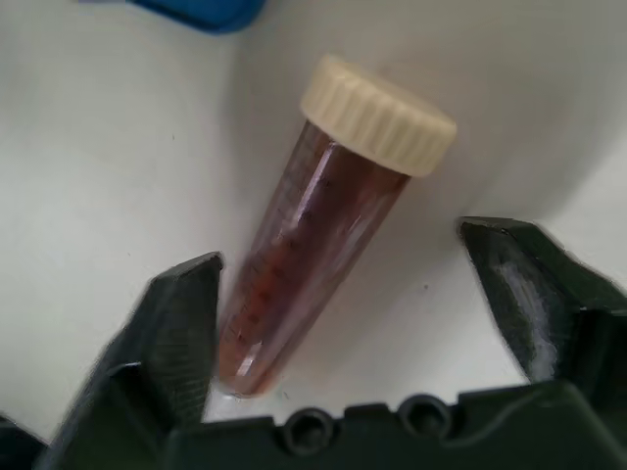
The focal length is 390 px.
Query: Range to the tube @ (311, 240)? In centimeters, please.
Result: 9.7 centimeters
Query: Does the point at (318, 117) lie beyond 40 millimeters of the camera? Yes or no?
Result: Yes
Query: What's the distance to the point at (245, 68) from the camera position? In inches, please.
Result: 4.3 inches
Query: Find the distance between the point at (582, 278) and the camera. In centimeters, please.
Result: 6.6 centimeters
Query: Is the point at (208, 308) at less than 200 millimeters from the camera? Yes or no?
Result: Yes
